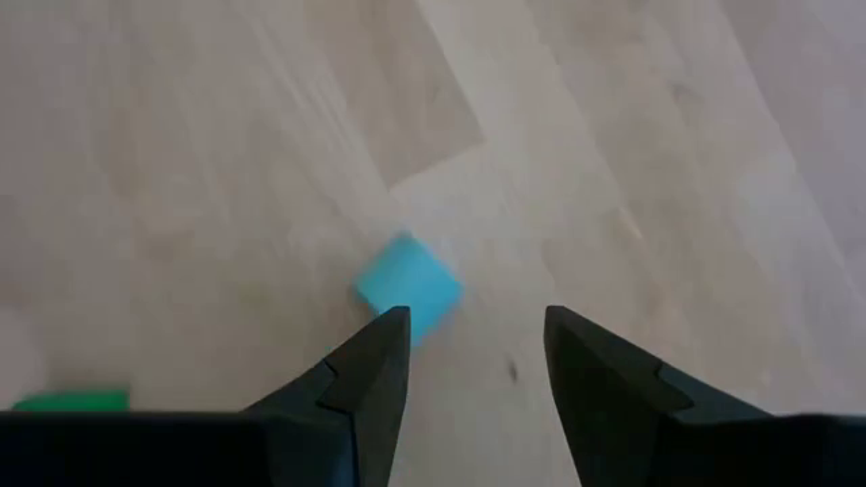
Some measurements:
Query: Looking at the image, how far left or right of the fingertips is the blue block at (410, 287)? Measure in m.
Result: Best guess: 0.019 meters to the left.
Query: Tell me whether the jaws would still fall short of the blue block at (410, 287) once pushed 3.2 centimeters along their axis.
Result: yes
